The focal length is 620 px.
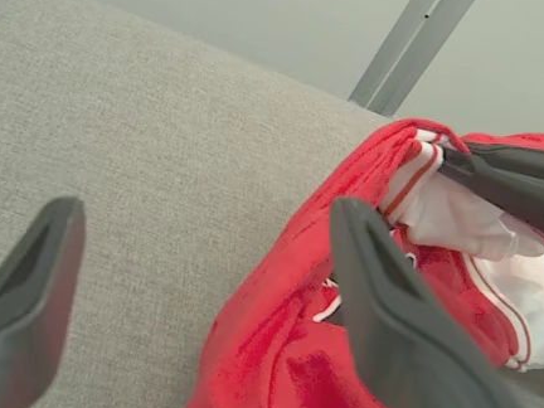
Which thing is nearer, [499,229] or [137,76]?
[499,229]

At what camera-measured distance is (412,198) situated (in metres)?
0.301

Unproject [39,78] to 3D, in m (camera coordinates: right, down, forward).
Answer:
(-0.135, -0.073, 0.341)

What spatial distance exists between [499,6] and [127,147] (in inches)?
26.18

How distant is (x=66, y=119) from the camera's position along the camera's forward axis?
12.74 inches

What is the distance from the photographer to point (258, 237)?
0.324 metres

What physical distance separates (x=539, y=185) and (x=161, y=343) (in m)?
0.176

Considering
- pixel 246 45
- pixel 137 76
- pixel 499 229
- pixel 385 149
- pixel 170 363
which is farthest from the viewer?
pixel 246 45

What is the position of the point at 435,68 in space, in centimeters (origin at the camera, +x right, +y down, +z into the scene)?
(22.3, -18.9, 88.4)

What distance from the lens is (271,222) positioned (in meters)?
0.339

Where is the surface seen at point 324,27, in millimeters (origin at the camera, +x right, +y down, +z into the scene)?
(68, -238, 830)

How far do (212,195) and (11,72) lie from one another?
0.137m

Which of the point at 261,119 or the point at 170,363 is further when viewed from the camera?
the point at 261,119

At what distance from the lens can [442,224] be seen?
1.028ft

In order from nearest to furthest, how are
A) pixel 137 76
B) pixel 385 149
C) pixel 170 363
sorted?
pixel 170 363 < pixel 385 149 < pixel 137 76

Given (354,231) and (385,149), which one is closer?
(354,231)

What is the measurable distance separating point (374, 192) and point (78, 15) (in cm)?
27.5

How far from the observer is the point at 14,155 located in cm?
28.6

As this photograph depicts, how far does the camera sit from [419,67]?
0.881m

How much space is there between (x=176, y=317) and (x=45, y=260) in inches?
7.22

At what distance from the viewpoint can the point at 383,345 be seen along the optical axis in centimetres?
8.4

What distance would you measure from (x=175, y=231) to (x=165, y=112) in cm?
10.3

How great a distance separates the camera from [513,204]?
28.9 cm
